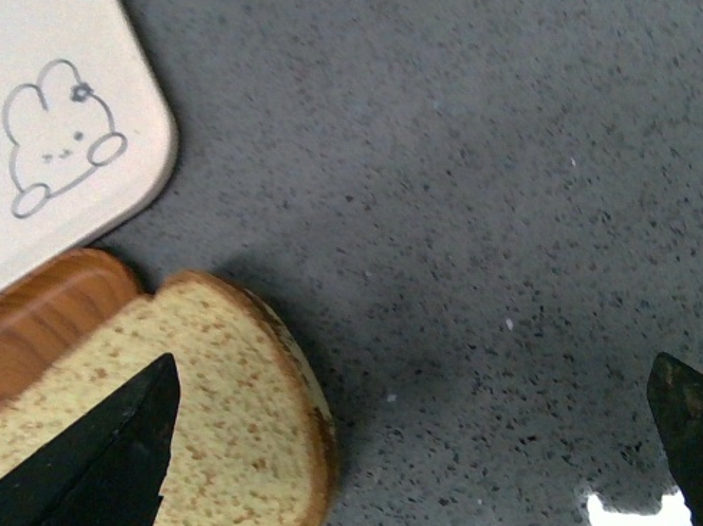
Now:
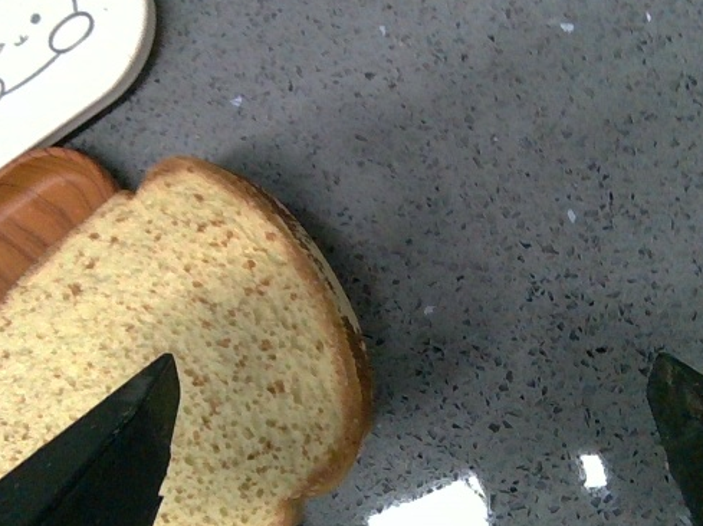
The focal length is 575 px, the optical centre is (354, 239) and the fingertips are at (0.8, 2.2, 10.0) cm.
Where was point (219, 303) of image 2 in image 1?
[216, 392]
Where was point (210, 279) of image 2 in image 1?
[210, 371]
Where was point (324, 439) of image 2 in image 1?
[295, 508]
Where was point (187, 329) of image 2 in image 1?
[190, 412]
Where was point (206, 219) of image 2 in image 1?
[210, 322]
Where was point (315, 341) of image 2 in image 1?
[292, 426]
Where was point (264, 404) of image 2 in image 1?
[249, 477]
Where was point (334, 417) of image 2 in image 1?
[304, 490]
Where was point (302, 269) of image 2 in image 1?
[284, 368]
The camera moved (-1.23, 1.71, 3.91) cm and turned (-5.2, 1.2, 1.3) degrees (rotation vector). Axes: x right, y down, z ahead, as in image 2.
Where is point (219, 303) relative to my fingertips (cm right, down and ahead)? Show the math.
In image 1: (216, 392)
Lens distortion: small
Without the rotation = (216, 392) rotated by (5.2, -1.2, -1.3) degrees = (209, 341)
Parallax in y = 341 - 303 = 38 px
Pixels from centre = 341 - 239 = 102 px
Depth = (focal length × move down - pixels from centre × move ahead) / parallax = (575 × 1.71 - 102 × 3.91) / 38 = (983.25 - 398.82) / 38 = 584.43 / 38 = 15.4 cm
Right of the camera = (x - centre x) × depth / focal length = (219 - 354) × 15.4 / 575 = -3.6 cm
Down from the camera = (y - centre y) × depth / focal length = (303 - 239) × 15.4 / 575 = 1.7 cm
Offset = (right, down, depth) - fingertips = (-3.6, 1.7, 15.4) - (0.8, 2.2, 10.0) = (-4.4, -0.5, 5.4) cm
Between the fingers? no
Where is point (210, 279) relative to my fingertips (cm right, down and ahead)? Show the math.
In image 1: (210, 371)
Lens distortion: small
Without the rotation = (210, 371) rotated by (5.2, -1.2, -1.3) degrees = (202, 321)
Parallax in y = 321 - 279 = 42 px
Pixels from centre = 321 - 239 = 82 px
Depth = (focal length × move down - pixels from centre × move ahead) / parallax = (575 × 1.71 - 82 × 3.91) / 42 = (983.25 - 320.62) / 42 = 662.63 / 42 = 15.8 cm
Right of the camera = (x - centre x) × depth / focal length = (210 - 354) × 15.8 / 575 = -4.0 cm
Down from the camera = (y - centre y) × depth / focal length = (279 - 239) × 15.8 / 575 = 1.1 cm
Offset = (right, down, depth) - fingertips = (-4.0, 1.1, 15.8) - (0.8, 2.2, 10.0) = (-4.8, -1.1, 5.8) cm
Between the fingers? no
